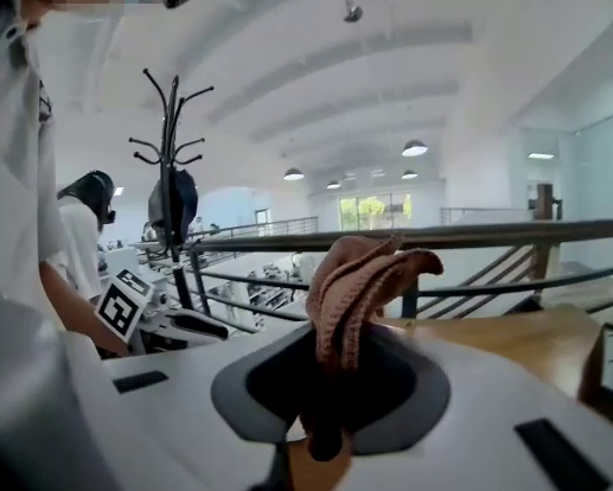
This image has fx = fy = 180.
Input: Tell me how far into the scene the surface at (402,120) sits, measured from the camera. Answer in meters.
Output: 3.564
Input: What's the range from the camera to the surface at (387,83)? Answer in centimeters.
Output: 253.9
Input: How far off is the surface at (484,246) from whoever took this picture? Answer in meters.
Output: 0.419
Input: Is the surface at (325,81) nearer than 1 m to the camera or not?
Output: no
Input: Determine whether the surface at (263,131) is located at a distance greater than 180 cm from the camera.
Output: yes
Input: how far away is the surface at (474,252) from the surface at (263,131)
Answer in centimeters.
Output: 527.3
